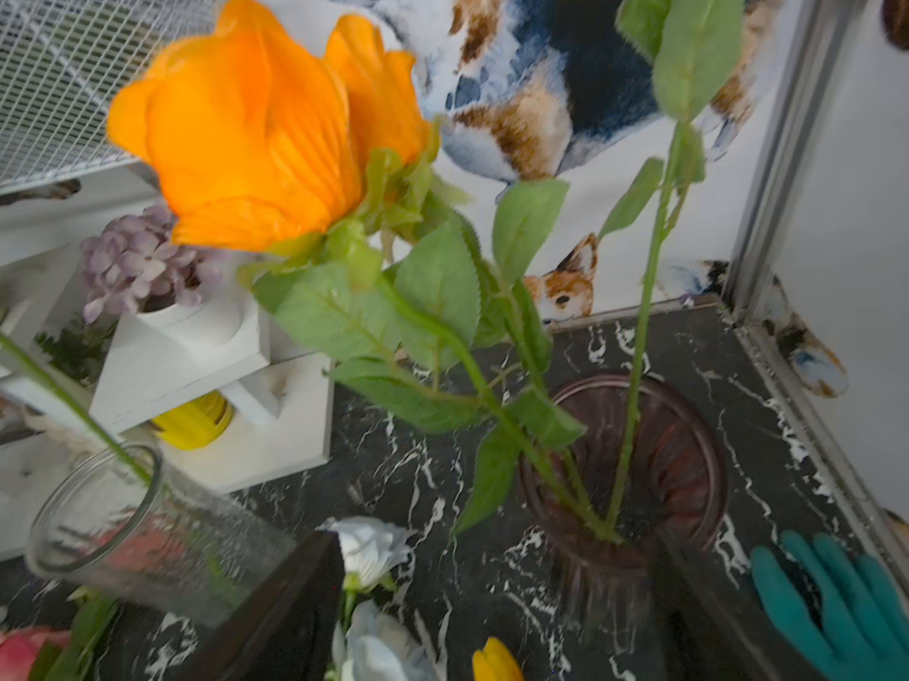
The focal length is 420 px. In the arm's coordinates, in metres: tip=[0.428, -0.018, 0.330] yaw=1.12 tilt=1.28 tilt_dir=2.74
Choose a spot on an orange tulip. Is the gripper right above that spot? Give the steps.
Orange tulip: at (234, 117)
Spot straight below the gripper: below the image
Gap right in the image ≈ -0.058 m
Gap up in the image ≈ 0.079 m
Image right, in the arm's axes = (cos(yaw), sin(yaw)) = (cos(1.12), sin(1.12)) = (0.436, 0.900)
Image up, in the arm's axes = (-sin(yaw), cos(yaw)) = (-0.900, 0.436)
Move = gap right × image right + gap up × image up = -0.058 × (0.436, 0.900) + 0.079 × (-0.900, 0.436) = (-0.096, -0.018) m
New position = tip + move = (0.428, -0.018) + (-0.096, -0.018) = (0.332, -0.036) m
Length of the move = √((-0.096)² + (-0.018)²) = 0.098 m
Lined up (within 0.02 m)? 0.098 ≥ 0.02, so no
